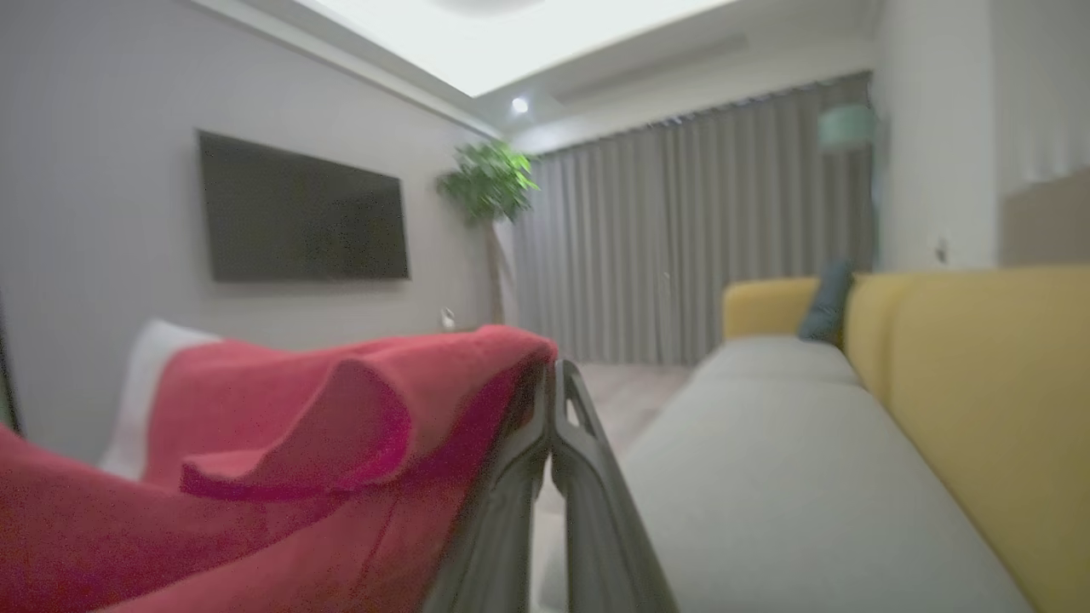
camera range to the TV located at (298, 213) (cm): 241
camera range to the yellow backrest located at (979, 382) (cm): 63
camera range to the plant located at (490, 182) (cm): 348
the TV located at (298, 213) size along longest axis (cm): 121
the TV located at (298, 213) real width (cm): 76
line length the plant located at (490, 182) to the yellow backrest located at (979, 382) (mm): 3367
